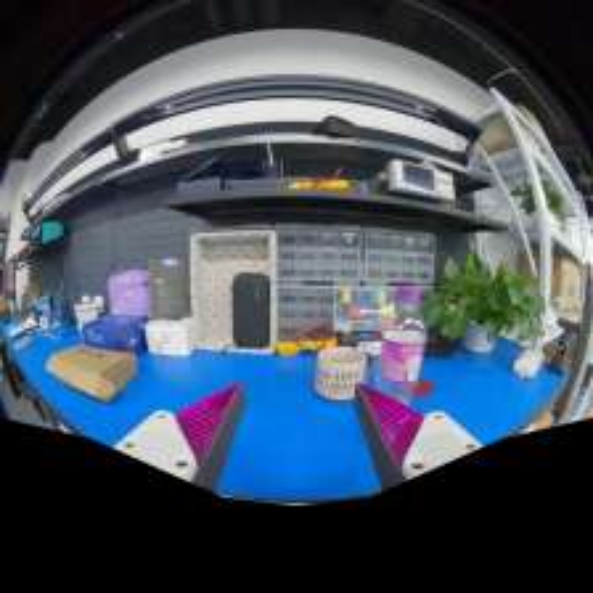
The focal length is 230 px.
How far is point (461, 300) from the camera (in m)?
0.516
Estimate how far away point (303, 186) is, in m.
0.609
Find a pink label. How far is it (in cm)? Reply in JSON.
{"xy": [401, 353], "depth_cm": 25.5}
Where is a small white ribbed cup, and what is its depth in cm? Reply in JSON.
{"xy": [340, 371], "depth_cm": 39.0}
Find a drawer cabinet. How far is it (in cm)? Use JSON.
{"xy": [319, 279], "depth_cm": 72.2}
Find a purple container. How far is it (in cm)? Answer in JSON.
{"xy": [131, 295], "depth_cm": 63.1}
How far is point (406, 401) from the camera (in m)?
0.269
